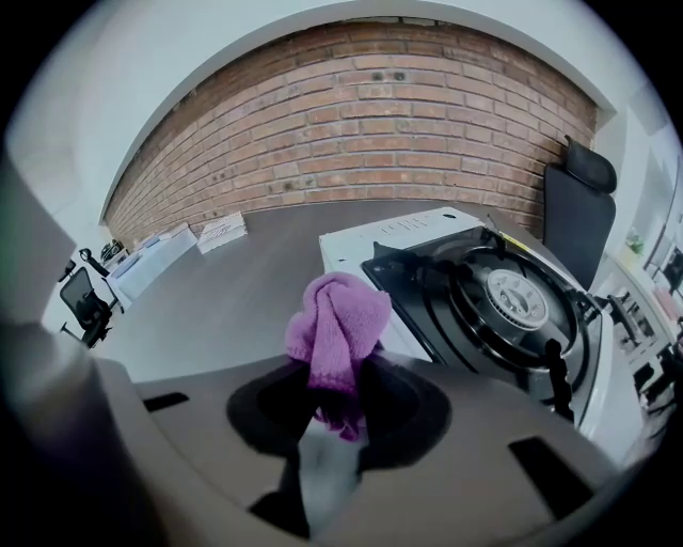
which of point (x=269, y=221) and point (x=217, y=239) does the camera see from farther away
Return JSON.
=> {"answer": "point (x=269, y=221)"}
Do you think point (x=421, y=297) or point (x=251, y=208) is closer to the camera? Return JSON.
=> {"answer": "point (x=421, y=297)"}
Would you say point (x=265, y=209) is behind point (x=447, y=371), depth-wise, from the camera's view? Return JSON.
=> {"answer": true}
